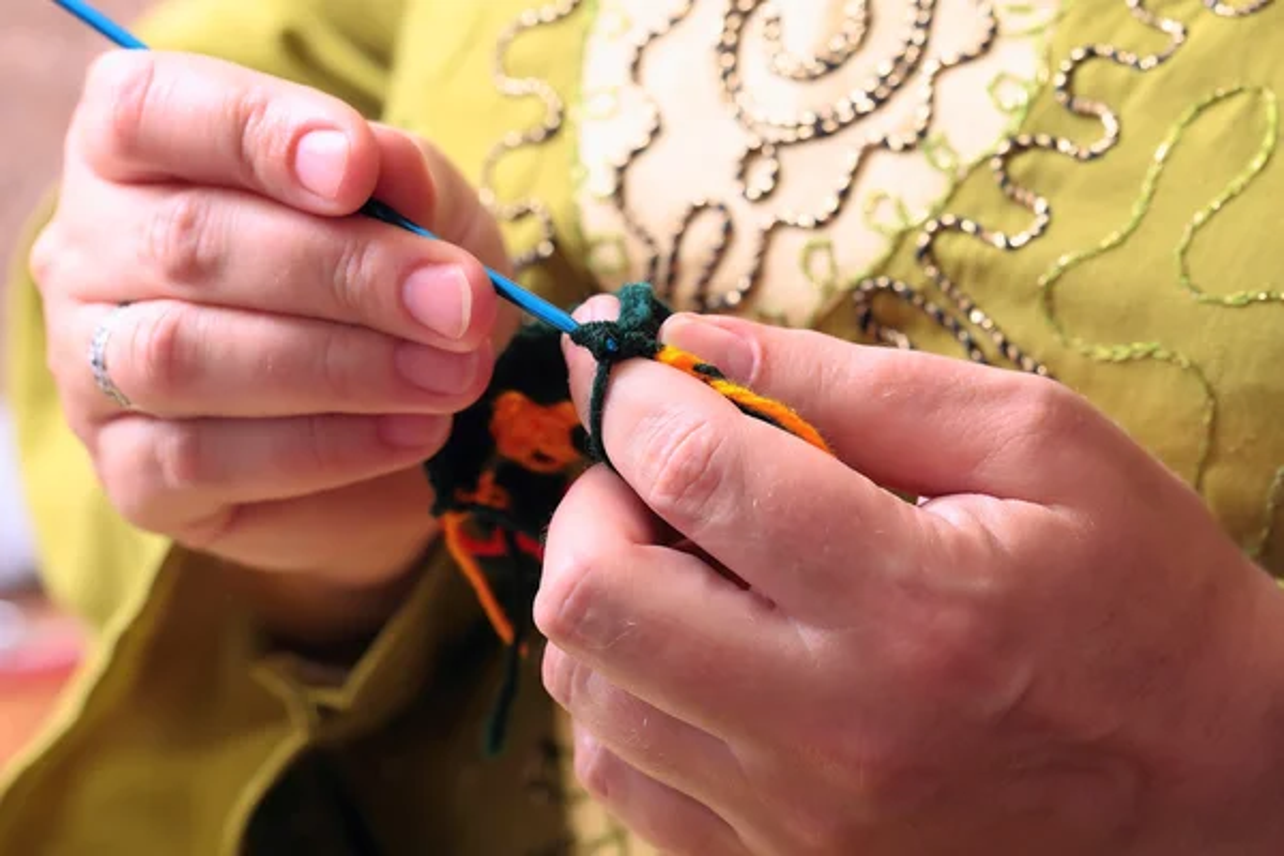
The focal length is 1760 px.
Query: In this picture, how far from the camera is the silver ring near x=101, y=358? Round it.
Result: 0.32 m
